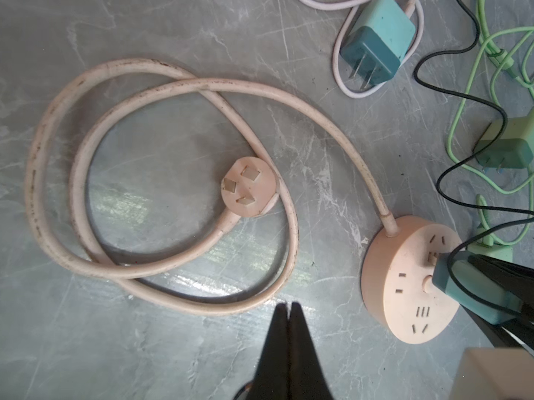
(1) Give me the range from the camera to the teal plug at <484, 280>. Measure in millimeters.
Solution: around 165mm
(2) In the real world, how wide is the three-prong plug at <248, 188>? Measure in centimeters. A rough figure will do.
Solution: around 3cm
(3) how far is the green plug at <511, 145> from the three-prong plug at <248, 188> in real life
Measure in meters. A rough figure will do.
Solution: around 0.25m
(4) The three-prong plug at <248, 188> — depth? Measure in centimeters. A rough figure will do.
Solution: around 15cm
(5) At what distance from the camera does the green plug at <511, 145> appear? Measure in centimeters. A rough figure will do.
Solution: around 23cm
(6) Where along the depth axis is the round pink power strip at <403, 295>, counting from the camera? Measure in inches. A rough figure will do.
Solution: around 8in
